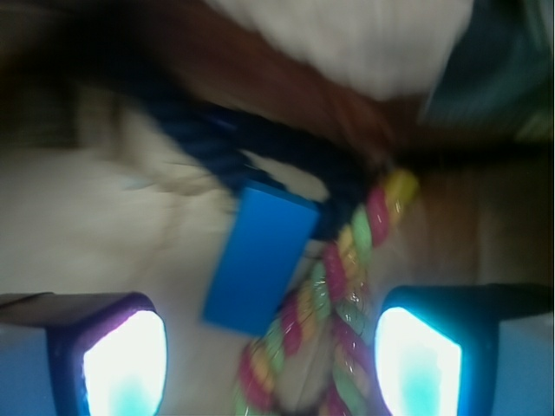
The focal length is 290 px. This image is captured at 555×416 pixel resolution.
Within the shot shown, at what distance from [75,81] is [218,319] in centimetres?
11.1

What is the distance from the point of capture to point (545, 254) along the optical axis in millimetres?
77

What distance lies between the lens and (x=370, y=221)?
0.116m

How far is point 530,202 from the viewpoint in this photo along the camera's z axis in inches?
3.21

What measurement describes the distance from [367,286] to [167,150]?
4.21 inches

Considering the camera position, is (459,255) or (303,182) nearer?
(459,255)

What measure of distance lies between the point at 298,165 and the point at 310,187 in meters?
0.013

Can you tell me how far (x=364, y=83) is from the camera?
0.382 feet

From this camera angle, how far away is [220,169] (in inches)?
4.49

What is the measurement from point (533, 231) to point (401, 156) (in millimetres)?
54

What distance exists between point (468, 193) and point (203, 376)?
13.0cm

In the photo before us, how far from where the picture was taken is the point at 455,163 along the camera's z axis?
101mm

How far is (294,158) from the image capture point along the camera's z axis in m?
0.125

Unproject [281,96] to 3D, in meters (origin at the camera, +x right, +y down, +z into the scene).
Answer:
(0.008, -0.054, 0.132)

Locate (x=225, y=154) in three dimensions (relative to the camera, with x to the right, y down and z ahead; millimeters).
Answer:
(-15, -23, 113)

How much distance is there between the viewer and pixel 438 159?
107mm

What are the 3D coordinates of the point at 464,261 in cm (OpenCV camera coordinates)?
(7.3, 1.8, 10.0)

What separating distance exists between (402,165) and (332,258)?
4.8cm

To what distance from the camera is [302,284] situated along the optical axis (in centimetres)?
12.4
